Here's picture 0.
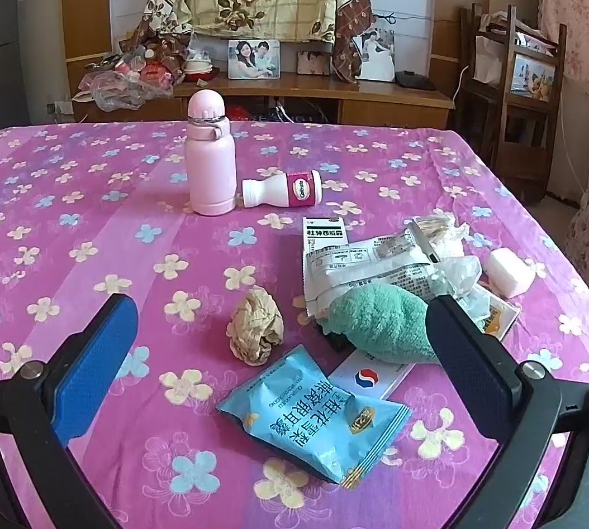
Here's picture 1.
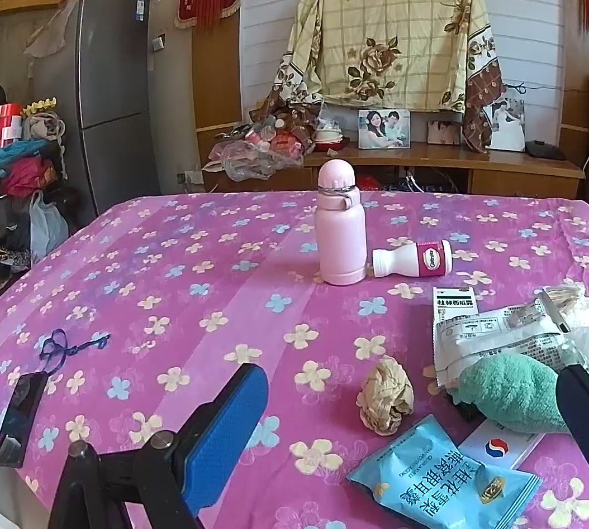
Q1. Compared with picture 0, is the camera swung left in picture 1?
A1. yes

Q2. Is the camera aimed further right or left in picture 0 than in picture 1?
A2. right

